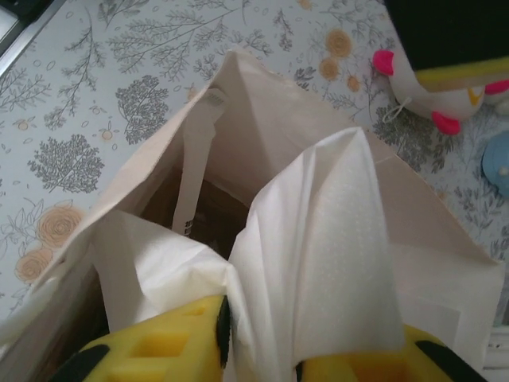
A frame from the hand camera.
Q1. Left or right: which way must the jaws travel to line up with the white napkin at pixel column 326, row 255?
A1. right

Q2. Estimate depth: the white napkin at pixel column 326, row 255. (Unit: cm) Number only.
A2. 7.1

Q3. In the wrist-mounted camera's frame, is an up or a down shift needed to point at the white napkin at pixel column 326, row 255?
A3. up

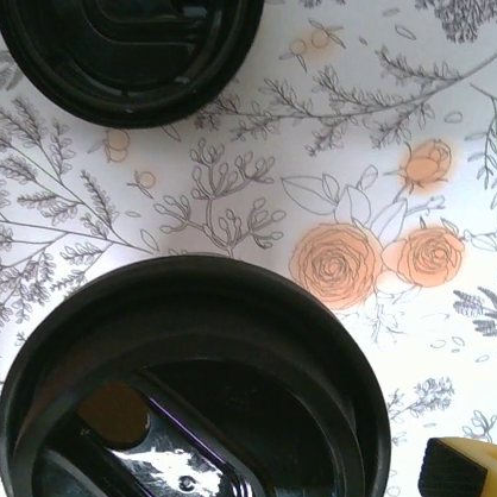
Q4. Left or right: which way must the jaws travel to line up with the flat black lid at pixel column 129, row 48?
A4. left

Q5. Estimate depth: the flat black lid at pixel column 129, row 48. (Unit: cm) Number only.
A5. 17.1

Q6. In the wrist-mounted camera's frame, is an up or a down shift needed to point at the flat black lid at pixel column 129, row 48?
A6. up

